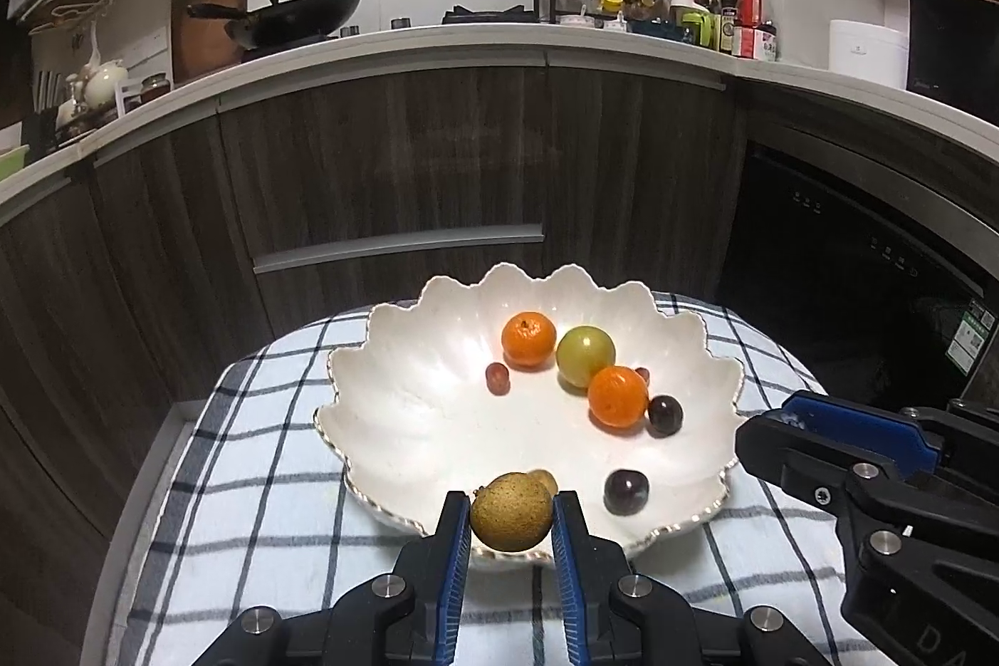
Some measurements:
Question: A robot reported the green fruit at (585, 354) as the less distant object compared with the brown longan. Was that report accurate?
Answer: no

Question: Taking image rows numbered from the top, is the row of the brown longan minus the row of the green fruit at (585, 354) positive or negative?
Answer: positive

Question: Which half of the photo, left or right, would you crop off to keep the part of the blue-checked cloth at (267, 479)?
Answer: right

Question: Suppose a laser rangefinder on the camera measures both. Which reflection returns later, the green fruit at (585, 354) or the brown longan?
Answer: the green fruit

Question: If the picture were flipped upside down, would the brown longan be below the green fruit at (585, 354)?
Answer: no

